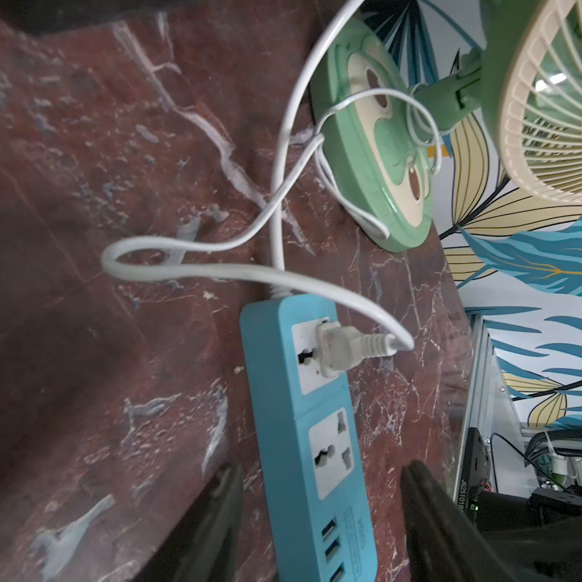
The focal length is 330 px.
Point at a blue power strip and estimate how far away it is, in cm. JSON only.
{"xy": [304, 413], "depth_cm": 16.4}
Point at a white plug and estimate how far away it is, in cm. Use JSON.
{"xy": [345, 345], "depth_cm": 17.3}
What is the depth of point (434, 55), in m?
0.43
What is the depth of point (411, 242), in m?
0.34
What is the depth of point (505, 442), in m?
0.56
